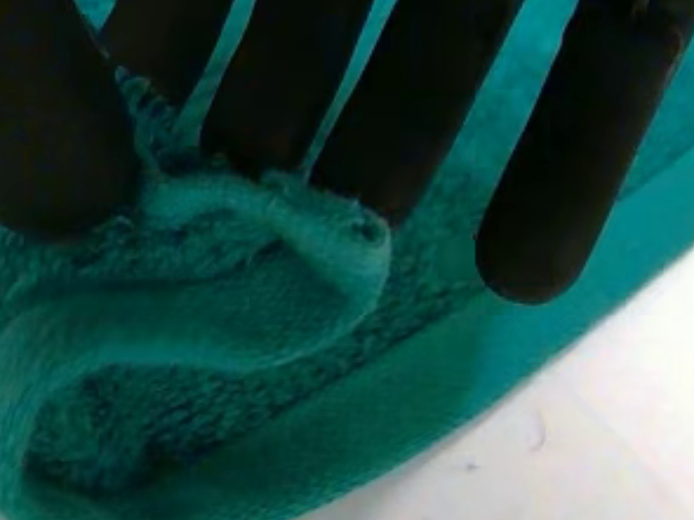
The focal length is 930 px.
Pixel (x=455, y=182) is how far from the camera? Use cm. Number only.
19.7
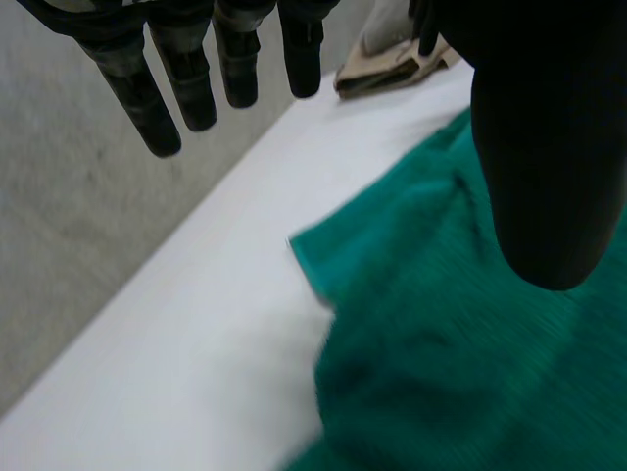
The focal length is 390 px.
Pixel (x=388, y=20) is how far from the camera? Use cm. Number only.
57.0
